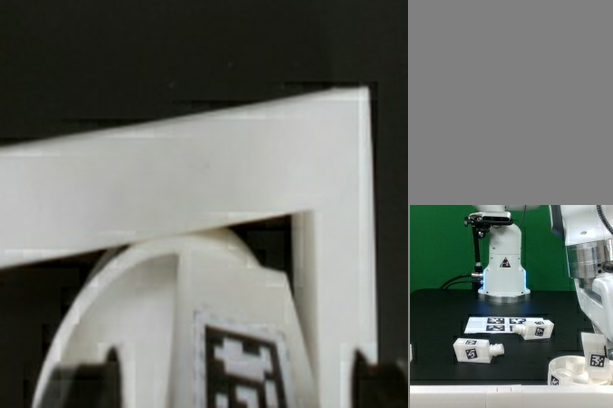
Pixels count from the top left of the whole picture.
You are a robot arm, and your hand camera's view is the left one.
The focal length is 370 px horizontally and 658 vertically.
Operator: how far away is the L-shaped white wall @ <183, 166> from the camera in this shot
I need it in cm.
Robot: 11.8
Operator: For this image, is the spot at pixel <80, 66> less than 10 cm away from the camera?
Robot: no
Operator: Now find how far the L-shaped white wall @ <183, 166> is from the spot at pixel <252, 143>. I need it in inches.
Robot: 0.9
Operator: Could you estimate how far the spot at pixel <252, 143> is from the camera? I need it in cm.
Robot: 11.8
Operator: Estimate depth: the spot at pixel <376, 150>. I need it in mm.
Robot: 149
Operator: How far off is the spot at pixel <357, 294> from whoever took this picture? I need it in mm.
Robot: 124
